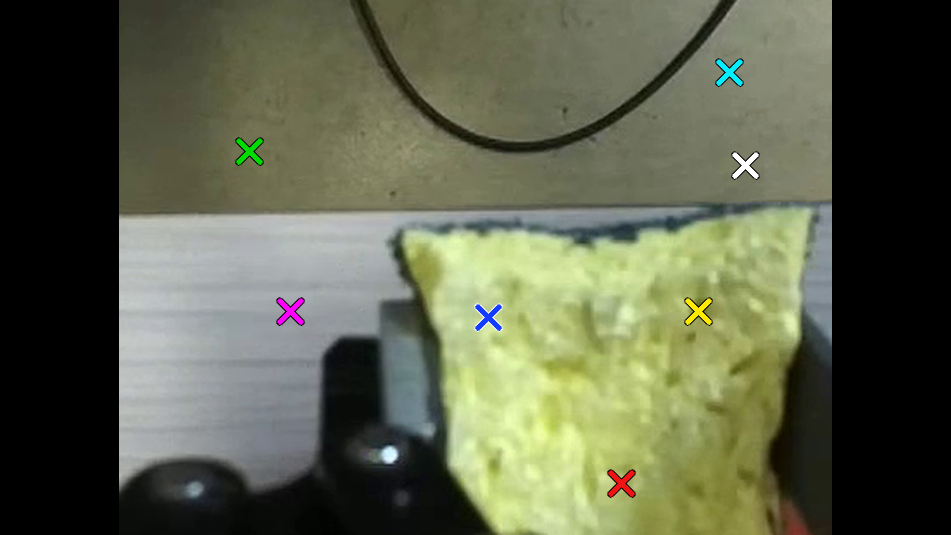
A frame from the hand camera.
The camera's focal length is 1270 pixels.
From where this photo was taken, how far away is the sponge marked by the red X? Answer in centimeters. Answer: about 15.7 cm
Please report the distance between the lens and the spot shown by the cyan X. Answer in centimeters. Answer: about 111.9 cm
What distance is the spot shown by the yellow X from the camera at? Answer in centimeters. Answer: about 15.9 cm
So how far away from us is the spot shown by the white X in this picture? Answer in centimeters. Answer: about 112.6 cm
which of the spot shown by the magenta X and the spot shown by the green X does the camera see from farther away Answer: the spot shown by the green X
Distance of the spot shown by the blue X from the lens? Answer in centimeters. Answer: about 15.5 cm
